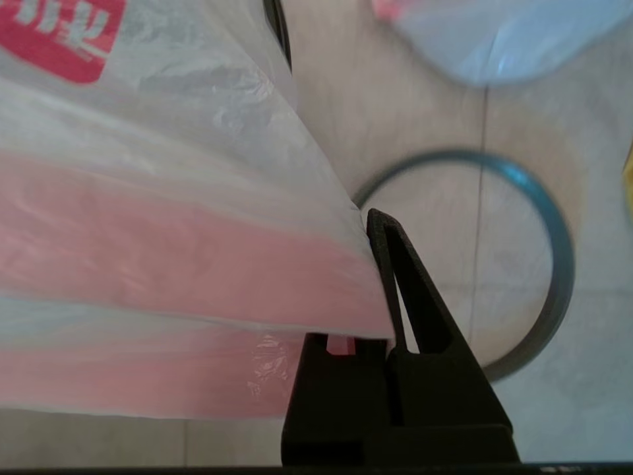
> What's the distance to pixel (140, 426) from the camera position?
That's 47.4 cm.
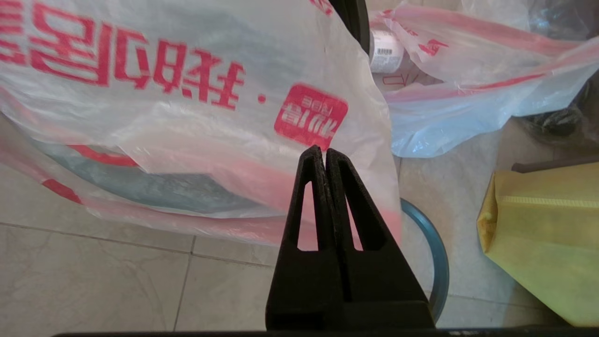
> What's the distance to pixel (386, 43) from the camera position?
That's 44.5 cm.
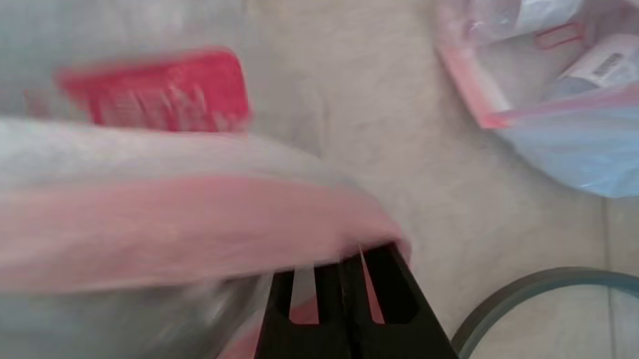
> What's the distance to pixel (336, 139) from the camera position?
That's 37.3 cm.
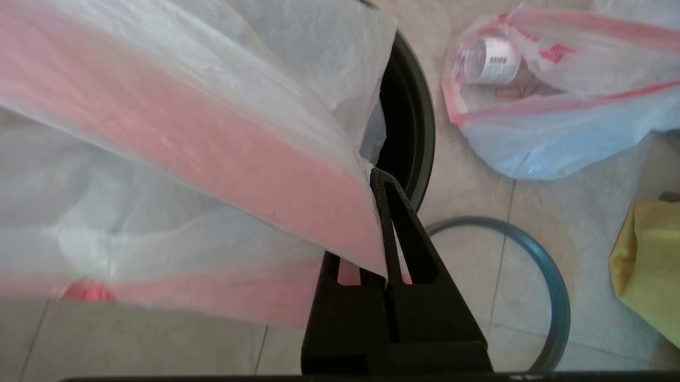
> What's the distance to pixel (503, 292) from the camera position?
That's 48.4 cm.
